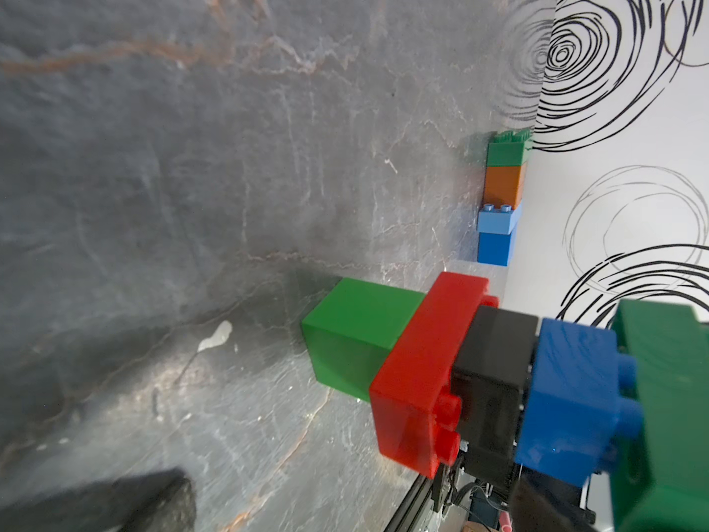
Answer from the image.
Own-frame vertical end effector shift toward the green brick near (x=352, y=328): Up
fingertip plane to the green brick near (x=352, y=328): 1.6 inches
